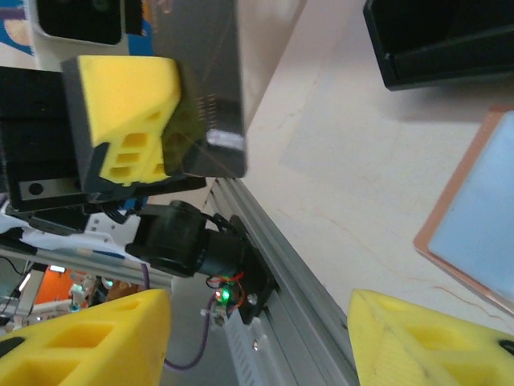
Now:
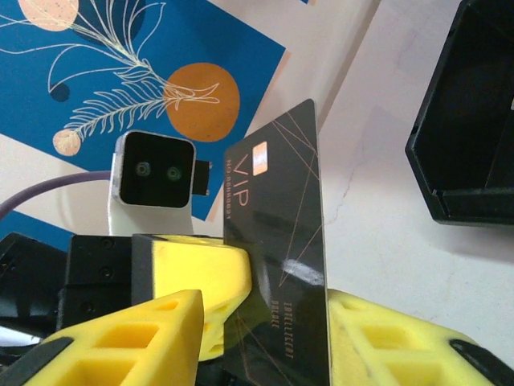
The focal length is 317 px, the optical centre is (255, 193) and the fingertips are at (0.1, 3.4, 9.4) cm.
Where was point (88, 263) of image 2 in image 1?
[19, 96]
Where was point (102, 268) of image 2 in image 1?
[36, 103]
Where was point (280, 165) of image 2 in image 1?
out of view
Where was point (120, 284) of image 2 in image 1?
[58, 119]
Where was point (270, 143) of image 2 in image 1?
out of view
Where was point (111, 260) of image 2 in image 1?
[44, 96]
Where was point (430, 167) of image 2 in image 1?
[385, 29]
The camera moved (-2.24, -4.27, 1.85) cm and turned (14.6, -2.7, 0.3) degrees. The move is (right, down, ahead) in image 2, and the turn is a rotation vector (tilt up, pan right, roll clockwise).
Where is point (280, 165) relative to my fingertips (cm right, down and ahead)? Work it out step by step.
Match in image 1: out of view, so can't triangulate
Estimated depth ≈ 10.2 cm
Right of the camera = (x - centre x) * depth / focal length = (280 - 255) * 10.2 / 317 = 0.8 cm
Down from the camera = (y - centre y) * depth / focal length = (165 - 193) * 10.2 / 317 = -0.9 cm
Offset = (right, down, depth) - fingertips = (0.8, -0.9, 10.2) - (0.1, 3.4, 9.4) = (0.7, -4.3, 0.8) cm
If I closed now, would that point be between the fingertips? no
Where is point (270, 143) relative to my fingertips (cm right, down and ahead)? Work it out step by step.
Match in image 1: out of view, so can't triangulate
Estimated depth ≈ 10.9 cm
Right of the camera = (x - centre x) * depth / focal length = (270 - 255) * 10.9 / 317 = 0.5 cm
Down from the camera = (y - centre y) * depth / focal length = (143 - 193) * 10.9 / 317 = -1.7 cm
Offset = (right, down, depth) - fingertips = (0.5, -1.7, 10.9) - (0.1, 3.4, 9.4) = (0.4, -5.1, 1.5) cm
If I closed now, would that point be between the fingertips? no
